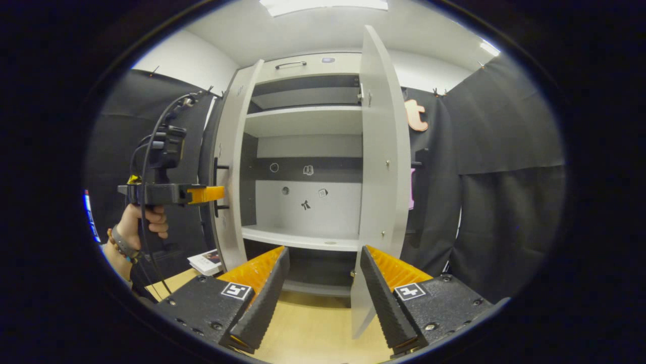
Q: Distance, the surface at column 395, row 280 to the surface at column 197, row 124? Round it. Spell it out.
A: ninety centimetres
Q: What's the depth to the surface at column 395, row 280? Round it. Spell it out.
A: eight centimetres
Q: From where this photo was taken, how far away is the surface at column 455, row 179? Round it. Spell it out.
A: fifty centimetres
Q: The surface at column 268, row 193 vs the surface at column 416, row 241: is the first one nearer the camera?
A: yes
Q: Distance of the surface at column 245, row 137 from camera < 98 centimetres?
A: yes
